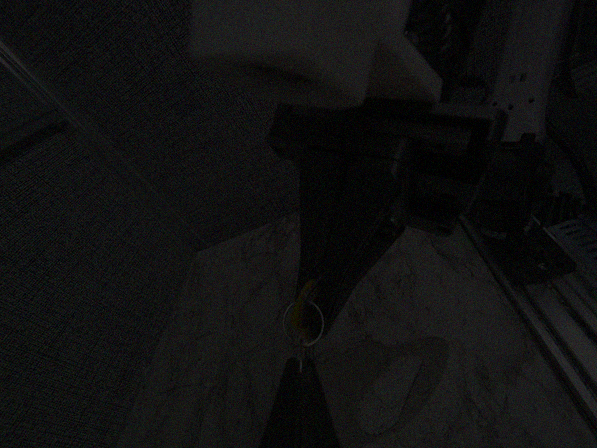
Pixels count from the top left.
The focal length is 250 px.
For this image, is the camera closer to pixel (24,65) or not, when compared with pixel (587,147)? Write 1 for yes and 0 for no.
0

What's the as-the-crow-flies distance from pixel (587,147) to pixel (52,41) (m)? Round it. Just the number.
1.03

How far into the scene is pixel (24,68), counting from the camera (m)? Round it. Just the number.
0.54

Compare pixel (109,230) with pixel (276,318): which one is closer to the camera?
pixel (276,318)

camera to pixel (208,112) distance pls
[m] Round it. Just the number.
0.61

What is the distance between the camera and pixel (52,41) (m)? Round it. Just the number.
0.52

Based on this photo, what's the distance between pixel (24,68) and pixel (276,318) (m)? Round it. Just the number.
0.73

